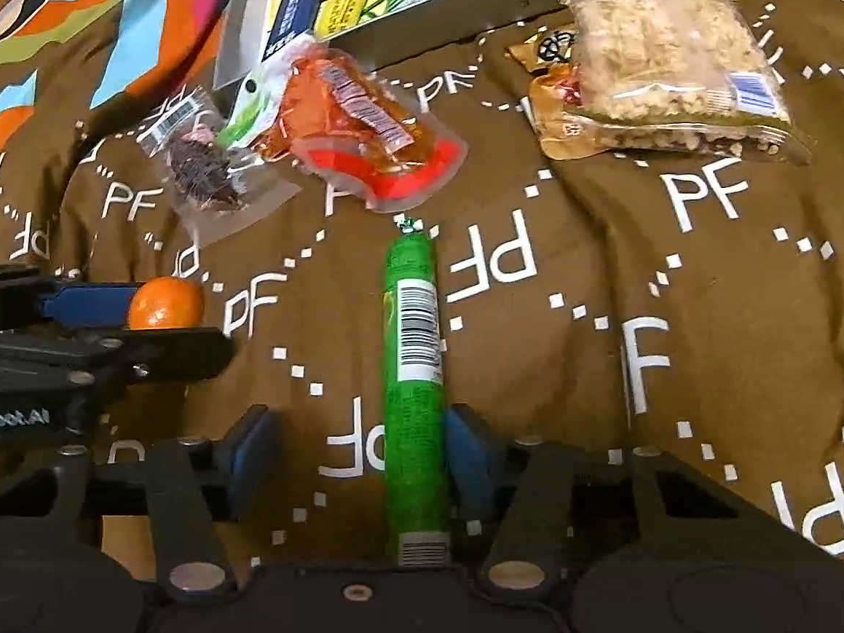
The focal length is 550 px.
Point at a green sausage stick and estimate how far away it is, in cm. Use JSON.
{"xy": [413, 390], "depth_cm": 14.8}
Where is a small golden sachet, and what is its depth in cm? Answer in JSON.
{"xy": [556, 106], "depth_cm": 19.0}
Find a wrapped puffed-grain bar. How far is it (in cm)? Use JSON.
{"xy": [671, 66], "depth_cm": 15.2}
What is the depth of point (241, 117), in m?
0.287
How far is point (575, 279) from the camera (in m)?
0.159
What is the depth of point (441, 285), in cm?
18.4
